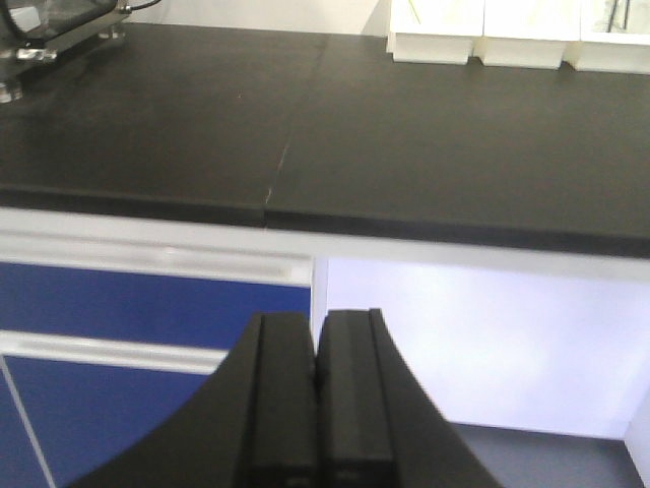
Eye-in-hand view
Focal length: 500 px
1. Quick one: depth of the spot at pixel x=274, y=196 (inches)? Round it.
about 19 in
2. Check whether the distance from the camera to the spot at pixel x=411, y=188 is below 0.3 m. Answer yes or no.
no
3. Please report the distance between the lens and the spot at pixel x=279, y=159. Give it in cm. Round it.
about 55 cm
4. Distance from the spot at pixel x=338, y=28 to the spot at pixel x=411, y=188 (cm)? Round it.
about 70 cm
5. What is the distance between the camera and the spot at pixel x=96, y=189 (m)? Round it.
about 0.49 m
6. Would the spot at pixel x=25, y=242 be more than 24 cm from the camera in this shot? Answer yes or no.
yes
